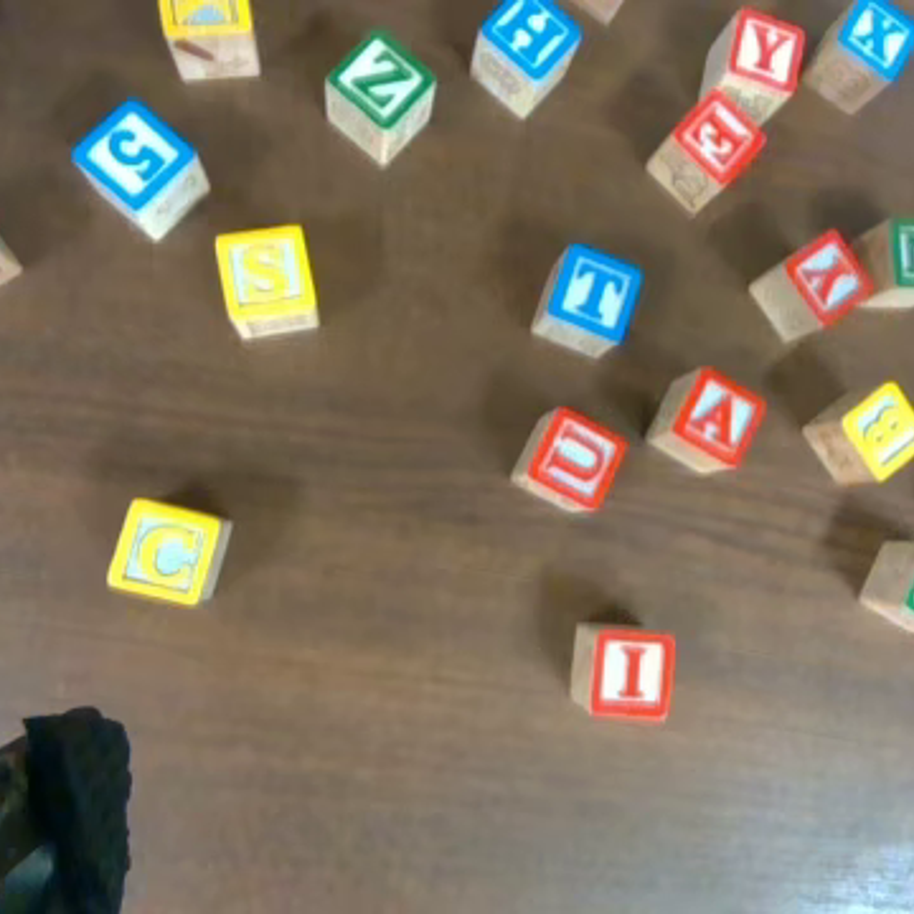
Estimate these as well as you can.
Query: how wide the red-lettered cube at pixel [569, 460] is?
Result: about 0.034 m
